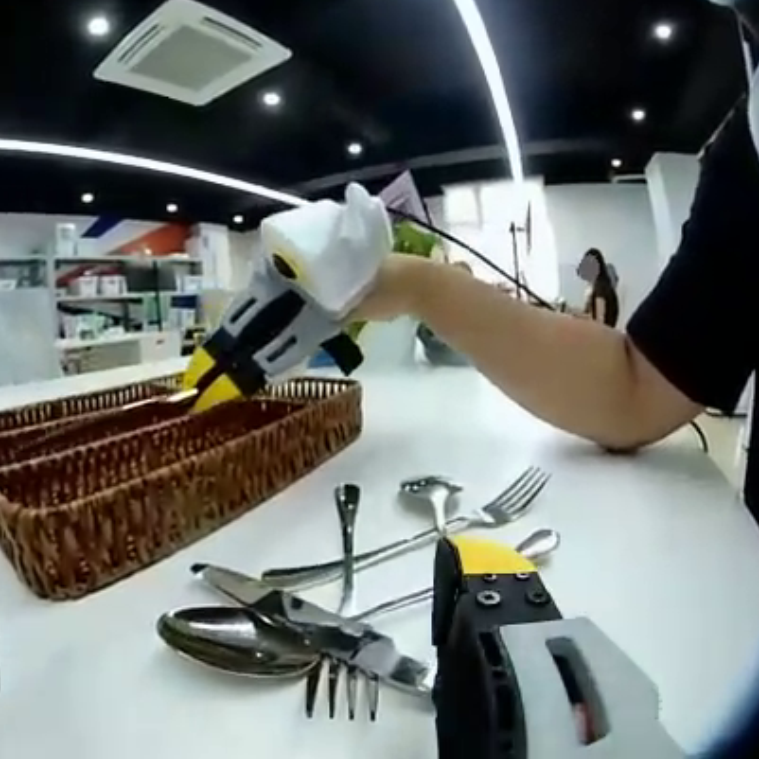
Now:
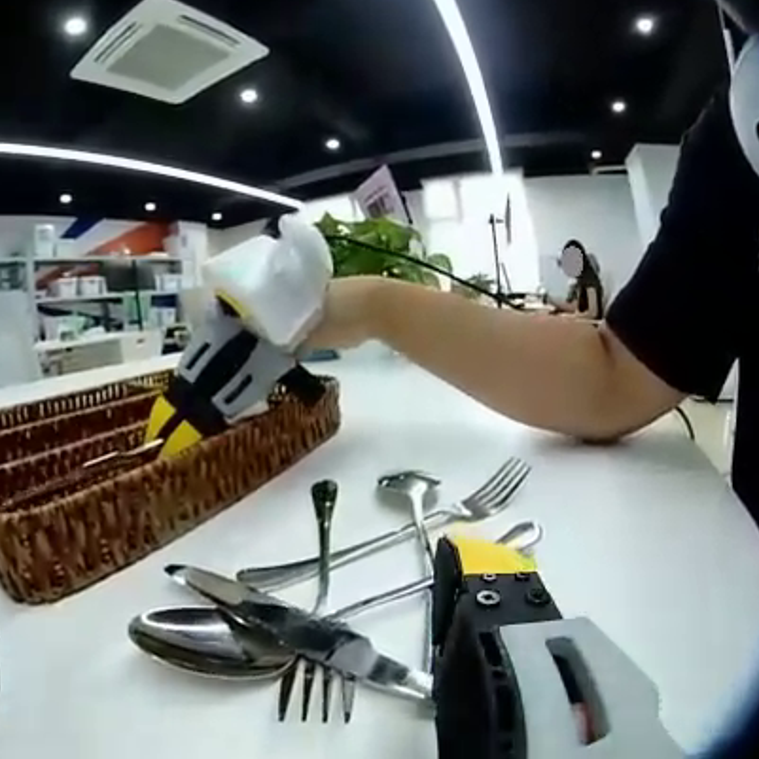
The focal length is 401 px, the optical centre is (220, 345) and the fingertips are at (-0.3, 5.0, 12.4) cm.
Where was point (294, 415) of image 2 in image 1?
[318, 418]
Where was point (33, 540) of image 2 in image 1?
[60, 535]
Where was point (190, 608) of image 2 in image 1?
[216, 607]
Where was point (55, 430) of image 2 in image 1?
[79, 428]
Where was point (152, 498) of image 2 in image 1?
[178, 497]
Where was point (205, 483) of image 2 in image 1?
[231, 483]
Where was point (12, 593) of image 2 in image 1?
[36, 589]
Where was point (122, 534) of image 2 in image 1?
[147, 532]
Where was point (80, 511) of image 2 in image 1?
[107, 508]
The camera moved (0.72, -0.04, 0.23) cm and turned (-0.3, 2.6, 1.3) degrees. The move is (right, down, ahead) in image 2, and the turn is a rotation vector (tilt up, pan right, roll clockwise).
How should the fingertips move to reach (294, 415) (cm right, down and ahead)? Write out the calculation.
Same point in image 1: (318, 418)
Lens distortion: small
Without the rotation = (318, 418) rotated by (0.3, -2.6, -1.3) degrees = (300, 413)
Disparity in x = 300 - 294 = 6 px, too small to triangulate
Estimated depth ≈ 32.7 cm
Right of the camera ≈ 6.2 cm
Down from the camera ≈ 5.8 cm
From the fingertips = (right, down, depth) - fingertips = (6.2, 5.8, 32.7) - (-0.3, 5.0, 12.4) = (6.5, 0.8, 20.3) cm
Between the fingers? no
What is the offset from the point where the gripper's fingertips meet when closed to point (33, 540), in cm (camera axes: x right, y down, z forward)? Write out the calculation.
Same point in image 1: (60, 535)
Lens distortion: too large to triangulate
Estimated depth ≈ 15.5 cm
Right of the camera ≈ -8.7 cm
Down from the camera ≈ 9.0 cm
From the fingertips = (right, down, depth) - fingertips = (-8.7, 9.0, 15.5) - (-0.3, 5.0, 12.4) = (-8.4, 4.0, 3.1) cm
Between the fingers? no
